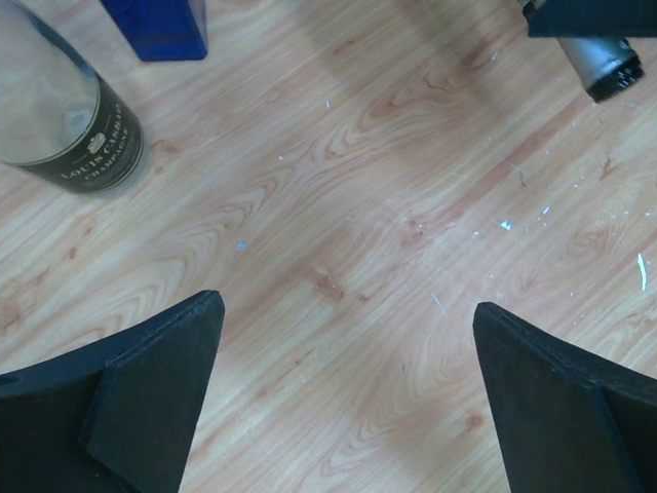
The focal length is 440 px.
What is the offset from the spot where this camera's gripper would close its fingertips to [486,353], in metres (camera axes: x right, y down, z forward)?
(0.042, 0.013, -0.017)

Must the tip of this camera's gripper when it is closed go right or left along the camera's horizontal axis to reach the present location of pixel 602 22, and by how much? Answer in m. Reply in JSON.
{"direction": "right", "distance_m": 0.133}

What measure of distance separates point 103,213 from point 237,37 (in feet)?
0.629

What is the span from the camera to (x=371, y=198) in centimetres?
38.7

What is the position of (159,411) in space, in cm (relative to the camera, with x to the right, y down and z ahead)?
(-4.0, 3.9, 10.5)

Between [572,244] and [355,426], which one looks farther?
[572,244]

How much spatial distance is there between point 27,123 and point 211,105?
17.3 cm

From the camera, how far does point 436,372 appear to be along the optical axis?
373mm

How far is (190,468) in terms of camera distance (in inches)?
13.97

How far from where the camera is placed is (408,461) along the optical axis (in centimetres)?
36.4

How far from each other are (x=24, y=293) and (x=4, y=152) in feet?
0.527

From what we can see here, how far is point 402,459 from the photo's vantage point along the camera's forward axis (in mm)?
363

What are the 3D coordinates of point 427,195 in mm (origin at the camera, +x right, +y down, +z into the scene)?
(88, -45, 390)

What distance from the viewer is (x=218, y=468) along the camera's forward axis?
356mm

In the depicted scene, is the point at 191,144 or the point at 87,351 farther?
the point at 191,144

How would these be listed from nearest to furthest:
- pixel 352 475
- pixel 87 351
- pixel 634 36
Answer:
pixel 87 351 → pixel 634 36 → pixel 352 475

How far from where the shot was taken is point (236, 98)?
391mm

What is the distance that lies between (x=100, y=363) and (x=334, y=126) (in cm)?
33.5

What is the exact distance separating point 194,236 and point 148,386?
0.947 ft

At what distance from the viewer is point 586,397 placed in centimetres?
7.6

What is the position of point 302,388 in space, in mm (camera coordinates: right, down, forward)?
(-21, 118, 366)

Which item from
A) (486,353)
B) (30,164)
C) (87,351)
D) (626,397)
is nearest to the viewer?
(626,397)

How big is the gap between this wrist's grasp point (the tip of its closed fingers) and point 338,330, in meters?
0.230

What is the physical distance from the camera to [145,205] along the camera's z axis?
377 millimetres

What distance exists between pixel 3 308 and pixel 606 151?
54.1 cm

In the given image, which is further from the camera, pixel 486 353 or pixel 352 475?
pixel 352 475

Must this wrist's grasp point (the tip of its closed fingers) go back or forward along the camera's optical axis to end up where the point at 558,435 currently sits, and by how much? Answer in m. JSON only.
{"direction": "back", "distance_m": 0.063}
